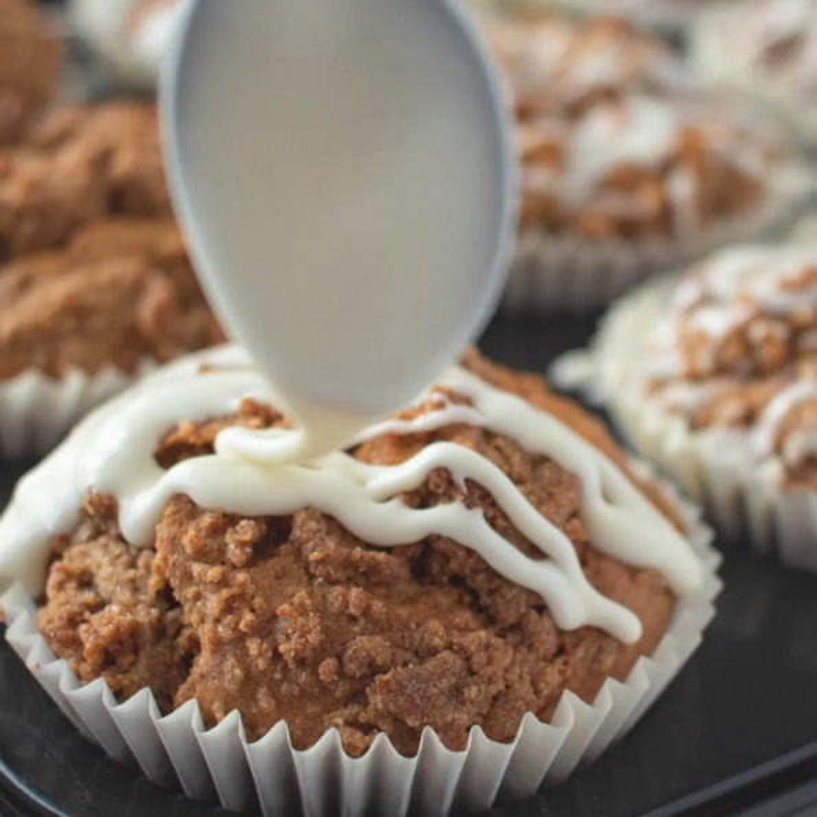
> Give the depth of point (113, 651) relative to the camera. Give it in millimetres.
184 mm.
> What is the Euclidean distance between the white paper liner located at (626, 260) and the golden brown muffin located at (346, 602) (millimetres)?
108 mm.
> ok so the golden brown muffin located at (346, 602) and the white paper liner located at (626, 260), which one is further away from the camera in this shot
The white paper liner.
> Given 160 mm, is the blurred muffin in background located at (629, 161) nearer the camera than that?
No.
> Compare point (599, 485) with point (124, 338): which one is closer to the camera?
Point (599, 485).
